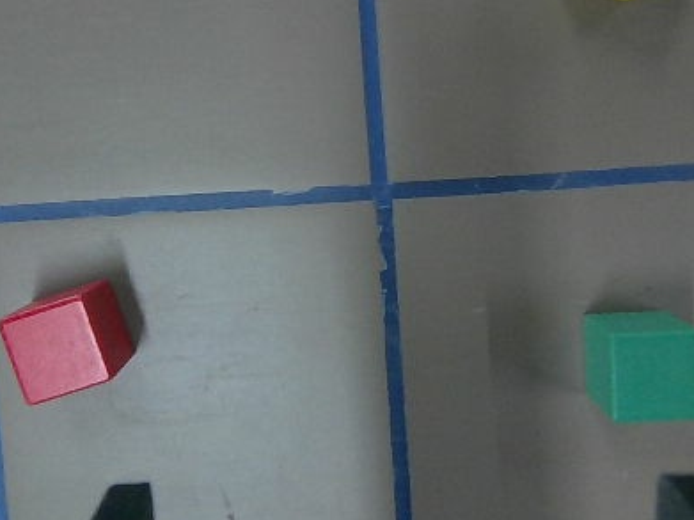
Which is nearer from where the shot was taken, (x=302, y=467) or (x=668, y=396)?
(x=668, y=396)

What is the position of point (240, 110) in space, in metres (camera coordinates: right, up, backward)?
(-0.061, 0.086, -0.468)

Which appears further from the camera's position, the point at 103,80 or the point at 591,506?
the point at 591,506

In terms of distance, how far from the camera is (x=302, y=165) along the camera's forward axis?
0.473m

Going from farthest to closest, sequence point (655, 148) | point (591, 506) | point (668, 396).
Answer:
point (591, 506) > point (655, 148) > point (668, 396)

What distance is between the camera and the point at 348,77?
0.466m

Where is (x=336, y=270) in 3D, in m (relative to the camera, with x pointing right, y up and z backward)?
(-0.006, -0.006, -0.484)

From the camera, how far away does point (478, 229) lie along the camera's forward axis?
481 millimetres

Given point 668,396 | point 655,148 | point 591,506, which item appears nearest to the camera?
point 668,396

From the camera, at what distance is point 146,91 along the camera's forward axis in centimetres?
46.4

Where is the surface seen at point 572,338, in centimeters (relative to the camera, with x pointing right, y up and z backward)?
(13.3, -4.6, -49.3)

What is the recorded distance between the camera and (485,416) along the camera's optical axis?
0.499 meters

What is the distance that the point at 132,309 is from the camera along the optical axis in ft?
1.592

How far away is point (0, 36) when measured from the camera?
0.457 meters

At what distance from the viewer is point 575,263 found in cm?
48.6

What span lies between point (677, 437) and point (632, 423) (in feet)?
0.226

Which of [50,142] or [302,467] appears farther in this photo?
[302,467]

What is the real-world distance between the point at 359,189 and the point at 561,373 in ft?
0.534

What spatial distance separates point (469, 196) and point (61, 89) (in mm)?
243

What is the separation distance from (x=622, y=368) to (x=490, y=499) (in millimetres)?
122

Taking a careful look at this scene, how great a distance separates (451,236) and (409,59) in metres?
0.106

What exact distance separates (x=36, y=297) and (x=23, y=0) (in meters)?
0.171

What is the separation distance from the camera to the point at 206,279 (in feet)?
1.585
